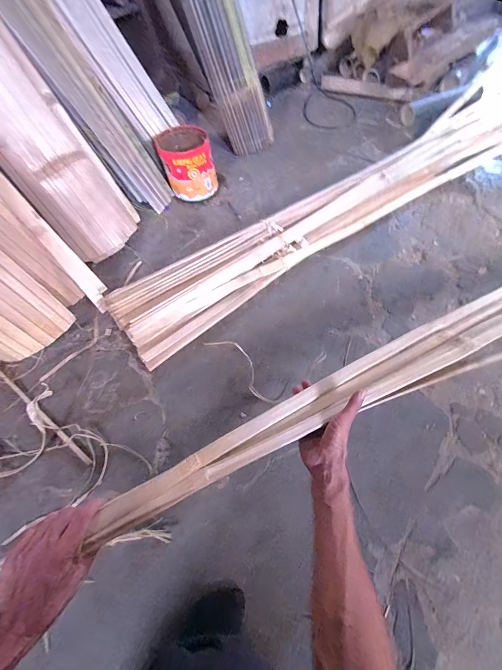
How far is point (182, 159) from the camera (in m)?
0.898
